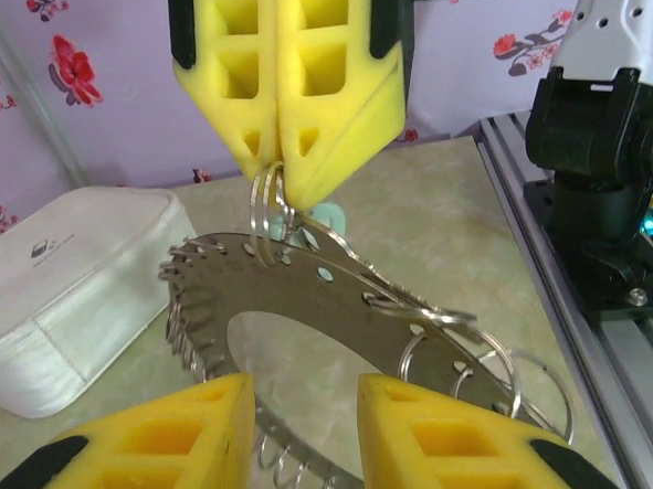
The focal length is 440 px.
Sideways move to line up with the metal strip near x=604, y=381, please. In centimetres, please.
Right: 20.1cm.

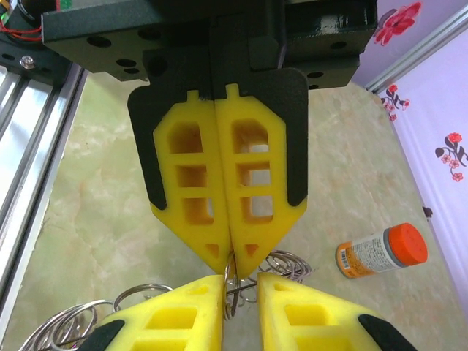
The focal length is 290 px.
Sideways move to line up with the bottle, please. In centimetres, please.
Right: 19.7cm.

